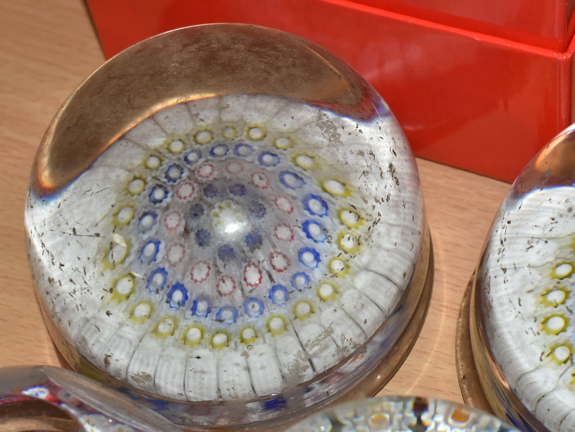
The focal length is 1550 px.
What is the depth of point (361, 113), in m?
0.29
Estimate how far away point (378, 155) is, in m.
0.29
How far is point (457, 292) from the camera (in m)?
0.32
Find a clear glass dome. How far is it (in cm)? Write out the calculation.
Position in the image: (230, 230)
Edge pixels: (112, 60), (343, 396)
Size in the image = sqrt((343 - 112)^2 + (396 - 60)^2) = 408 px
Actual size ≈ 7.3 cm
Depth = focal length * actual size / size in the image = 1550 * 7.3 / 408 = 27.7 cm
